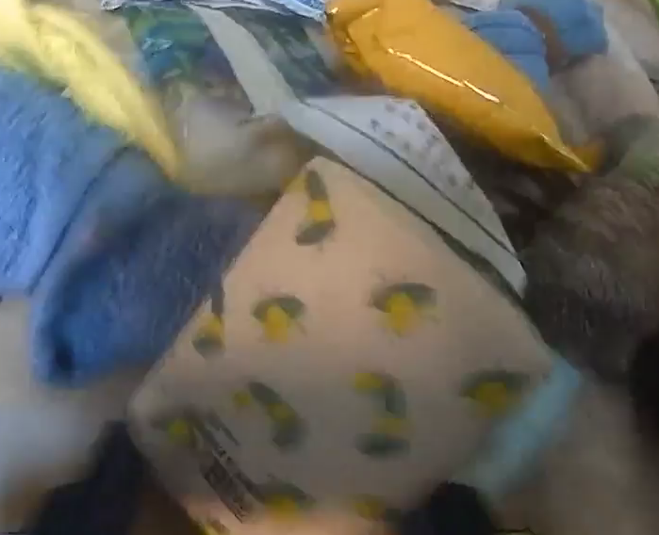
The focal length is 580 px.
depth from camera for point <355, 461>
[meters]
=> 0.087 m
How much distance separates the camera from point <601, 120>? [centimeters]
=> 17.7 cm
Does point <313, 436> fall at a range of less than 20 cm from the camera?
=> Yes
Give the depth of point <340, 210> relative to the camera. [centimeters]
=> 8.3 cm
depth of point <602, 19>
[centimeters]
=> 17.0 cm
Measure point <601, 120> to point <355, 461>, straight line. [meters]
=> 0.149 m
